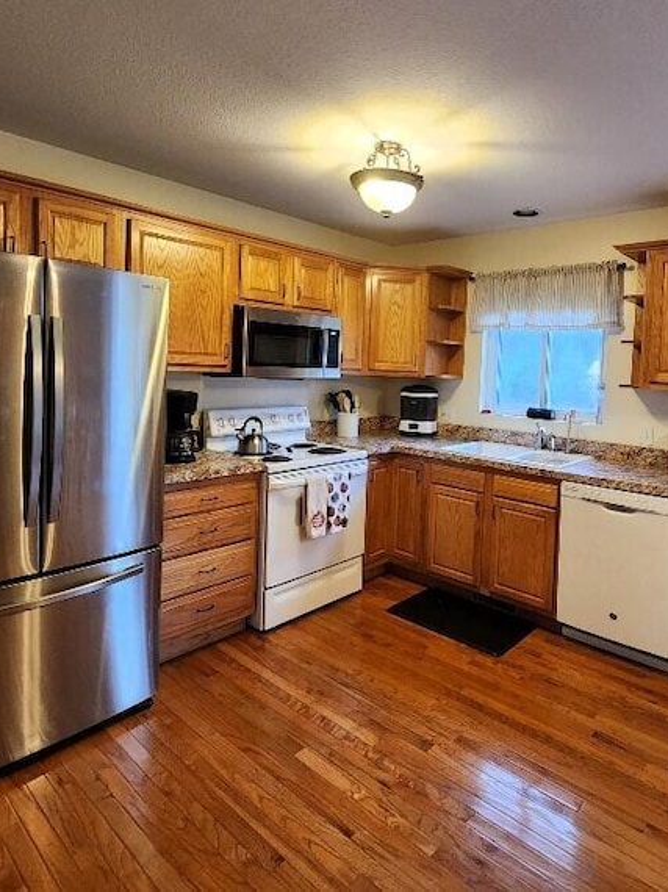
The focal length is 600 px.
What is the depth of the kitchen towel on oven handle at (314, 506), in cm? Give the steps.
Edge pixels: (316, 474), (315, 538)
Actual span ≈ 35.6 cm
Span in the image = √((316 − 315)² + (538 − 474)²) = 64 px
Distance from the camera = focal length × actual span / span in the image = 600 × 35.6 / 64 = 333.8 cm
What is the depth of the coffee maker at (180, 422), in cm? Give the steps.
Edge pixels: (183, 389), (183, 463)
Actual span ≈ 37.6 cm
Span in the image = 463 − 389 = 74 px
Distance from the camera = focal length × actual span / span in the image = 600 × 37.6 / 74 = 304.9 cm
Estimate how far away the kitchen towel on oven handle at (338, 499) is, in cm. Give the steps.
Edge pixels: (339, 472), (337, 533)
Actual span ≈ 34.9 cm
Span in the image = √((339 − 337)² + (533 − 472)²) = 61 px
Distance from the camera = focal length × actual span / span in the image = 600 × 34.9 / 61 = 343.3 cm
